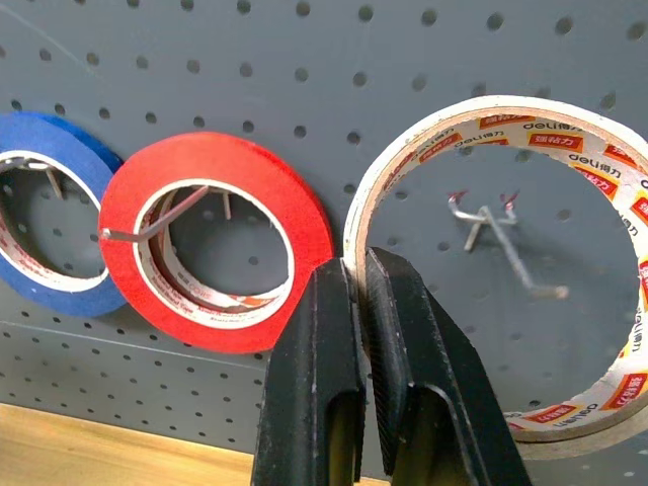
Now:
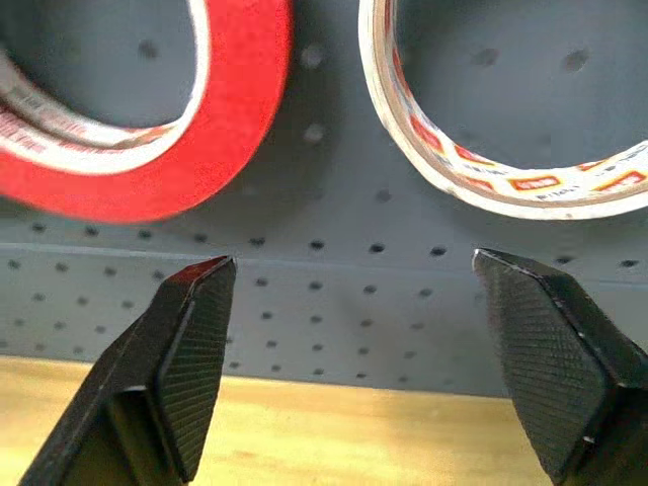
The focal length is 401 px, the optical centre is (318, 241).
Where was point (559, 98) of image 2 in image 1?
[501, 298]
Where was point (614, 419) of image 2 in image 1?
on the gripper
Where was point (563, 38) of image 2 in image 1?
[500, 268]
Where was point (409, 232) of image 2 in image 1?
hidden
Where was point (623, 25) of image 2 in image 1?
[534, 266]
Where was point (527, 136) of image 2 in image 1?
[482, 317]
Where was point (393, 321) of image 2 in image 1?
hidden
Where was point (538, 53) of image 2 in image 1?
[486, 273]
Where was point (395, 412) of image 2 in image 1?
out of view
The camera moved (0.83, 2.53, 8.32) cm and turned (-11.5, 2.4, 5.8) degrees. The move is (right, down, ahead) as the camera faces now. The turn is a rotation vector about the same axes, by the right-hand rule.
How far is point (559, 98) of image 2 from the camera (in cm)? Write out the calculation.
In image 1: (501, 298)
Lens distortion: small
With the camera's turn undone = (501, 298) rotated by (11.5, -2.4, -5.8) degrees = (481, 199)
Shift in y = 199 - 98 = 101 px
Pixels from centre = 199 - 241 = -42 px
Depth = (focal length * move down - pixels from centre * move ahead) / shift = (401 * 2.53 - (-42) * 8.32) / 101 = (1014.53 - (-349.44)) / 101 = 1363.97 / 101 = 13.5 cm
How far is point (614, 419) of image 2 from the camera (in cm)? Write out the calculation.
In image 1: it moves with the camera, so can't triangulate
Depth by eye ≈ 5.9 cm
